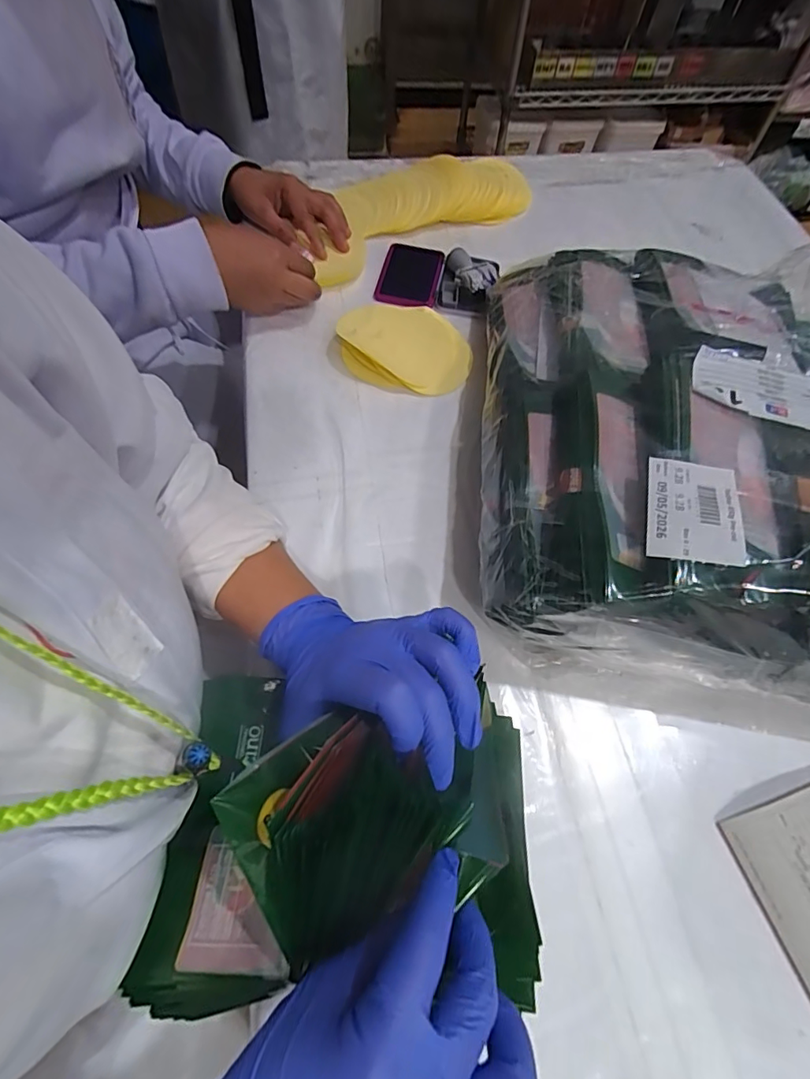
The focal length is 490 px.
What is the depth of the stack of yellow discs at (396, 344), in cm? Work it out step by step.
Opposite edges: (335, 331), (472, 359)
Real size: about 14.4 cm
Size in the image = sqrt((472 - 335)^2 + (359 - 331)^2) = 140 px
Depth = focal length * real size / size in the image = 490 * 14.4 / 140 = 50.4 cm
